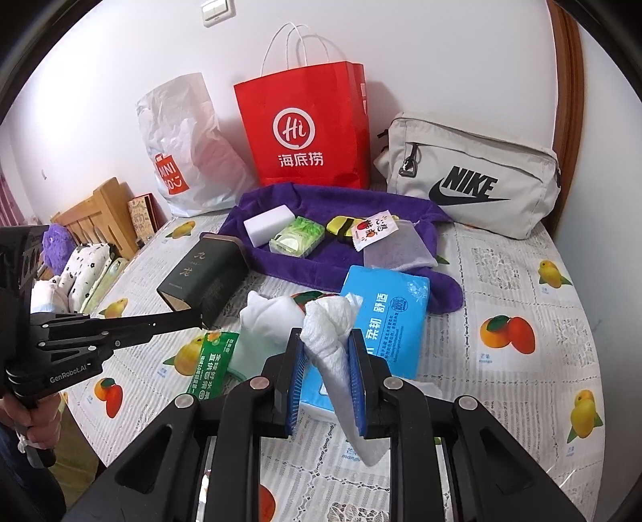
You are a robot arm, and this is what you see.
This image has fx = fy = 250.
Measure how far the sachet located at 211,363 and the blue tissue pack located at 387,321 are from each other. Use cm. Leave out the unit. Answer: 19.9
closer to camera: the white knotted cloth located at 330,341 or the sachet located at 211,363? Answer: white knotted cloth
Distance from camera: which is greater, the spot at 332,159 or the blue tissue pack located at 387,321? Answer: spot at 332,159
Which of the spot at 228,345 and the spot at 395,239 is at the front, depth-wise? Answer: spot at 228,345
Assess if the spot at 169,256 is at a larger distance from the camera than the spot at 214,421. Answer: Yes
Distance of the spot at 169,256 relative to the spot at 532,236 (cm)? Leave out the unit. Answer: 72.5
From where this photo was taken, how far away is the spot at 350,84 (cm)? Leave out the unit. Answer: 32.1
how far is the spot at 214,421 from the white knotted cloth located at 330,341 in real life
Use cm. Leave out the unit. Answer: 6.1
